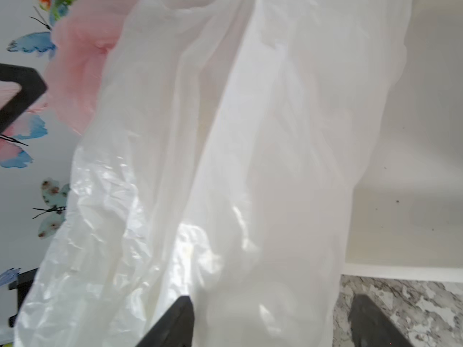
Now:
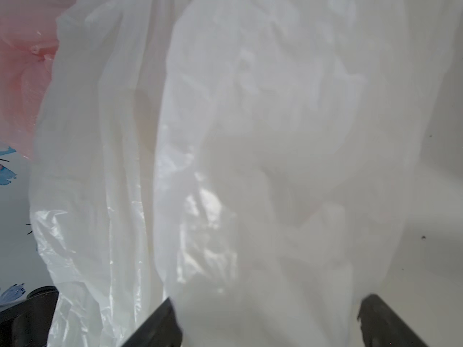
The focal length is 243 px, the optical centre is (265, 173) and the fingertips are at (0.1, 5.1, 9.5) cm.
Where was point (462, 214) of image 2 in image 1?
[416, 179]
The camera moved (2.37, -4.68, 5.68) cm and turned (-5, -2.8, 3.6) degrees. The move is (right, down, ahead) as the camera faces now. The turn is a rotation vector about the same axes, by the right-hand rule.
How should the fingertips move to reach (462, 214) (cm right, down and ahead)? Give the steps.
Same point in image 1: (416, 179)
Lens distortion: small
Without the rotation = (416, 179) rotated by (5, 2.8, -3.6) degrees = (433, 147)
Shift in y = 147 − 214 = -67 px
Pixels from centre = 147 − 173 = -26 px
Depth = (focal length × move down − pixels from centre × move ahead) ÷ shift = (243 × (-4.68) − (-26) × 5.68) ÷ (-67) = (-1137.24 − (-147.68)) ÷ (-67) = -989.56 ÷ (-67) = 14.8 cm
Right of the camera ≈ 12.0 cm
Down from the camera ≈ 2.3 cm
Offset = (right, down, depth) − fingertips = (12.0, 2.3, 14.8) − (0.1, 5.1, 9.5) = (11.9, -2.8, 5.3) cm
Is that point where the fingertips would close? no
